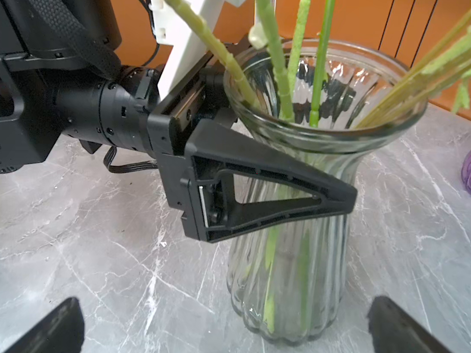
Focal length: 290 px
### Camera distance of the green stem at pixel (319, 74)? Answer in centimetres.
16.0 cm.

### For the green stem at pixel (319, 74), what's the left/right correction for the gripper? Answer in centimetres.
Right by 5.4 cm.

### on the wrist cam picture how far up or down is the green stem at pixel (319, 74) from where the fingers aim
Answer in centimetres.
Up by 4.8 cm.

